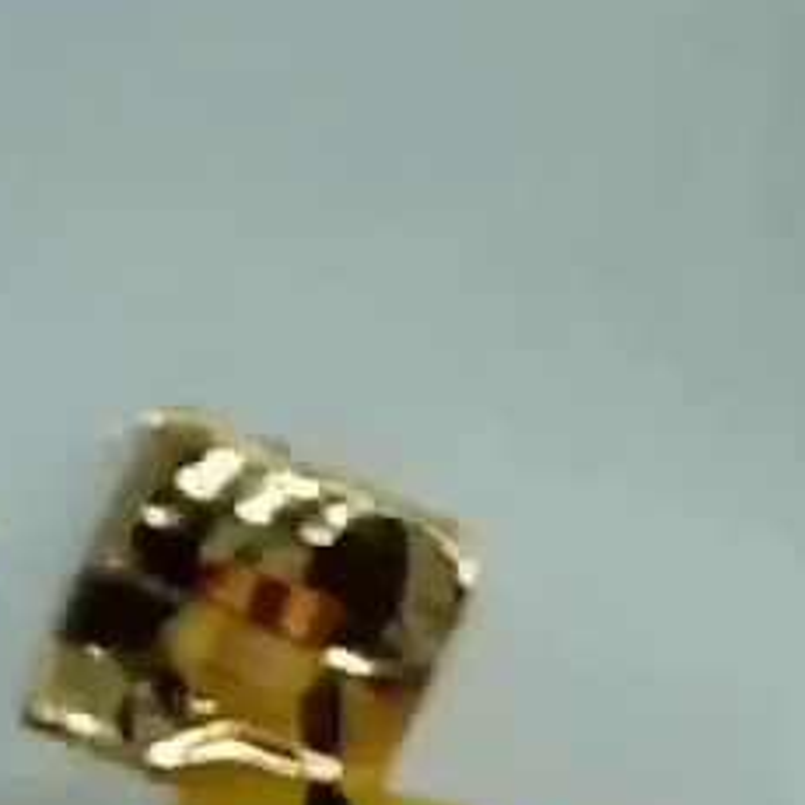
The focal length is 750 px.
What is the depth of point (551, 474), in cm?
15.3
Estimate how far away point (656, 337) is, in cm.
17.0
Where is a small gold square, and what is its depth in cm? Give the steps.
Pixel: (257, 617)
Opposite edges: (86, 555), (417, 699)
Size in the image = √((417 - 86)² + (699 - 555)²) = 361 px
True size ≈ 6.7 cm
Depth = focal length · true size / size in the image = 750 · 6.7 / 361 = 13.9 cm
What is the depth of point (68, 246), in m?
0.15
